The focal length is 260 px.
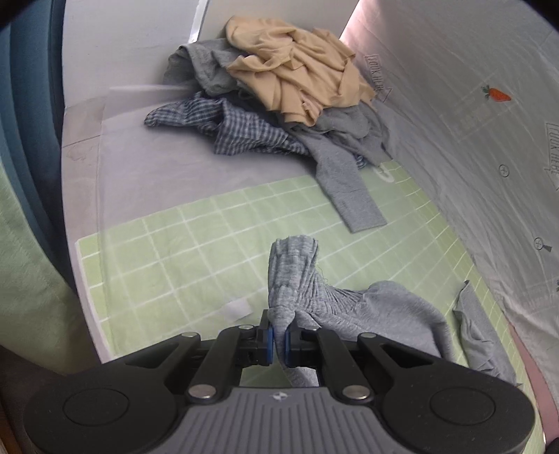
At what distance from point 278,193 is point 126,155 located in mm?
236

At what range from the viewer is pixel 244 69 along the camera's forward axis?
321 mm

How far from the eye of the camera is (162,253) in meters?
0.265

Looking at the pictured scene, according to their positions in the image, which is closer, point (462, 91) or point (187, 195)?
point (187, 195)

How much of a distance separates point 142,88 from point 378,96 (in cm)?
58.3

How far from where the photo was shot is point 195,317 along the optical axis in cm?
24.4

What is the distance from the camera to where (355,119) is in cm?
48.0

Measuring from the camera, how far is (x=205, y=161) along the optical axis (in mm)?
358

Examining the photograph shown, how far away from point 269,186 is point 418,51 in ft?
1.729

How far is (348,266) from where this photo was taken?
34.9cm

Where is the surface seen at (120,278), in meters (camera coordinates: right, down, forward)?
(-0.163, 0.023, 0.233)

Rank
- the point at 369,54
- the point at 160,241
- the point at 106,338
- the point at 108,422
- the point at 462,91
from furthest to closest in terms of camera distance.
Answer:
1. the point at 369,54
2. the point at 462,91
3. the point at 160,241
4. the point at 106,338
5. the point at 108,422

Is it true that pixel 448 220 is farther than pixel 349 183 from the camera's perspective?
Yes

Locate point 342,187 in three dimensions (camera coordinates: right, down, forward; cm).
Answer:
(11.0, -11.8, 43.1)

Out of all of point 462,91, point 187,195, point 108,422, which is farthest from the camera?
point 462,91

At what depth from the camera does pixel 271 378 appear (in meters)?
0.239

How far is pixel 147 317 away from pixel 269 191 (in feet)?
0.784

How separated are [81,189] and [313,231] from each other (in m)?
0.326

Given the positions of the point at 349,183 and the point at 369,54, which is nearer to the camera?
the point at 349,183

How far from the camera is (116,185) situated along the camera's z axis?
28.4 cm

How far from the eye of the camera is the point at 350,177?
0.444 m

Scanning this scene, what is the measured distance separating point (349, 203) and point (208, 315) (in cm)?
28.5

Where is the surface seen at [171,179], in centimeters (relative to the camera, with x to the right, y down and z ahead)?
(-14.4, -10.3, 32.0)
